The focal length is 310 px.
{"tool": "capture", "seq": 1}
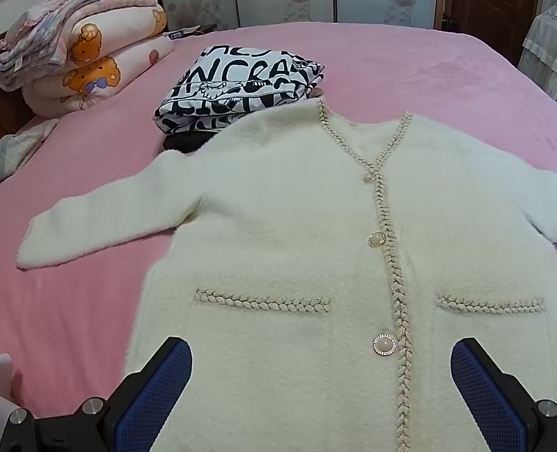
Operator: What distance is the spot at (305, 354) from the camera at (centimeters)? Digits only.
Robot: 27.8
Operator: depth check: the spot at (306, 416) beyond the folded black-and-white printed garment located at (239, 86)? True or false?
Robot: False
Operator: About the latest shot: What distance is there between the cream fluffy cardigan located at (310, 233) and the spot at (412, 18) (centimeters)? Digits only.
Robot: 211.4
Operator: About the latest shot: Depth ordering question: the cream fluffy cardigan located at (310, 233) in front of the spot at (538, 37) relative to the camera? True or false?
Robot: True
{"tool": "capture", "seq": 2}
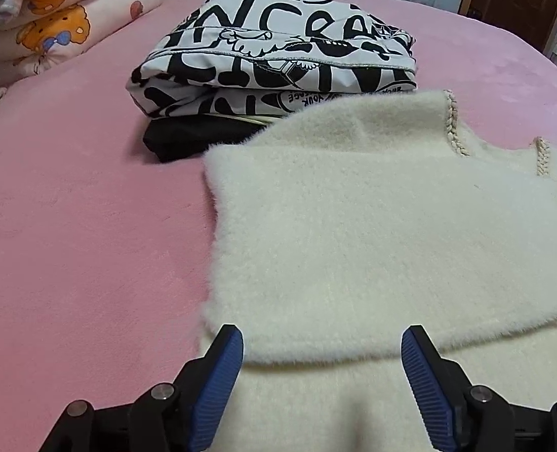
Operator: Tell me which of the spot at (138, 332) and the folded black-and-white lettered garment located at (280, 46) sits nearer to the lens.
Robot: spot at (138, 332)
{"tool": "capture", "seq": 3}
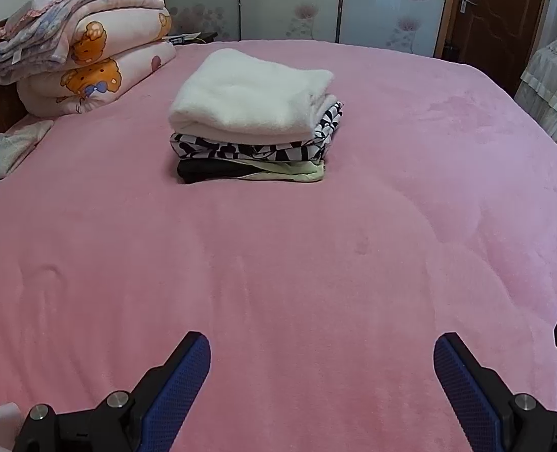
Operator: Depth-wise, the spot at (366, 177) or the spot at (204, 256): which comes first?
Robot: spot at (204, 256)
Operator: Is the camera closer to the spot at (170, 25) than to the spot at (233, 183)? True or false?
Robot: False
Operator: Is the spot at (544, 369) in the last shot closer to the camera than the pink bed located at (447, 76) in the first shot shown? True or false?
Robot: True
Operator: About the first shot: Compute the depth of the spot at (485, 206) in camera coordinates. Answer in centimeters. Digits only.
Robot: 37.4
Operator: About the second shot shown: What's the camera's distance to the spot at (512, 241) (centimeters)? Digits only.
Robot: 20.3
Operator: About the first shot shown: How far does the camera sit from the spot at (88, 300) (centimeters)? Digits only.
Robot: 36.4
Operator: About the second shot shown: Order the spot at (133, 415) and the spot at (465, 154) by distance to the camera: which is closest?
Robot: spot at (133, 415)
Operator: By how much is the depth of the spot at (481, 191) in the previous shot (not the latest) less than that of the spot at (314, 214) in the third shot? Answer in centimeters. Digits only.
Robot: 24.7
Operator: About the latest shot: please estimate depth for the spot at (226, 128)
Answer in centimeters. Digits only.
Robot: 52.7
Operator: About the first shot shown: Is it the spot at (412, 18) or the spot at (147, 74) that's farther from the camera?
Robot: spot at (412, 18)
